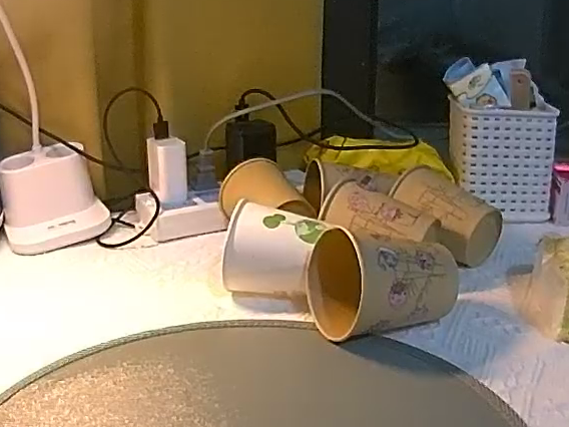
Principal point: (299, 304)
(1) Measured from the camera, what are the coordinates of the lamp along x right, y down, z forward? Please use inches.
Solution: (-9.4, -3.6, 22.1)
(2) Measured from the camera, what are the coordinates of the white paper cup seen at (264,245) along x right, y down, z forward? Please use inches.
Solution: (-0.8, -1.2, 16.9)
